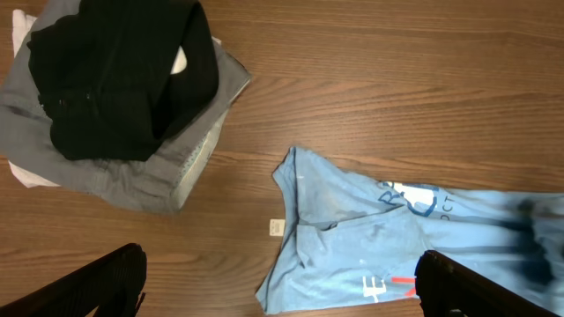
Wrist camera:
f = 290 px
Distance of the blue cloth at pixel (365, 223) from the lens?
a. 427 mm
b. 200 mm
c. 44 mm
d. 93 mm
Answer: a
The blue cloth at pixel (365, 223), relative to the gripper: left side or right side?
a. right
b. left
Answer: a
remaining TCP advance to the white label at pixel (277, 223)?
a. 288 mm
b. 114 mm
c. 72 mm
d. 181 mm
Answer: a
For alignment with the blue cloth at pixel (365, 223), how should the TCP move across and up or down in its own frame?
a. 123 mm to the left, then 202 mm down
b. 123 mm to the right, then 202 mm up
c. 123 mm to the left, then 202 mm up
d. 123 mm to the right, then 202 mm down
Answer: d
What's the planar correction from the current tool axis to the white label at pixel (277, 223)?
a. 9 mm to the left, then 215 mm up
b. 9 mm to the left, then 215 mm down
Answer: b
